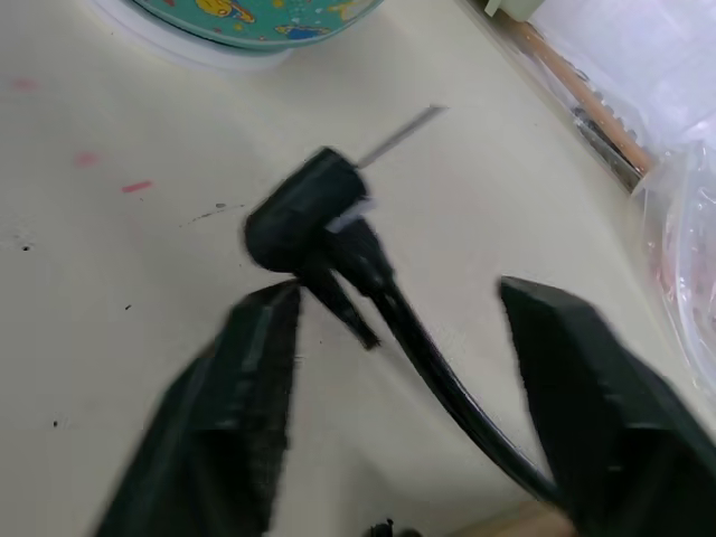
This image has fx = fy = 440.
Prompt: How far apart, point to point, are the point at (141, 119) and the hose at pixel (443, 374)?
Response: About 13.8 cm.

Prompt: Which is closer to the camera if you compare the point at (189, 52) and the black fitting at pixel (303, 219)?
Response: The black fitting at pixel (303, 219).

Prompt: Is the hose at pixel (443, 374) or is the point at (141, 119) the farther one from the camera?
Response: The point at (141, 119).

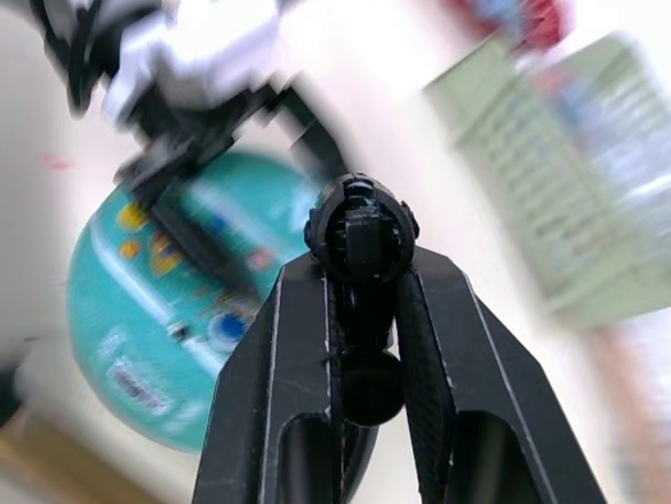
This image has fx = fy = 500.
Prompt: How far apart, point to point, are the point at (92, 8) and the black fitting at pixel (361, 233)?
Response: About 18.0 cm.

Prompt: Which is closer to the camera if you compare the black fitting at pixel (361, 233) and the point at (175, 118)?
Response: The black fitting at pixel (361, 233).

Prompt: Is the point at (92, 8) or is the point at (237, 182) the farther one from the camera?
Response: The point at (237, 182).

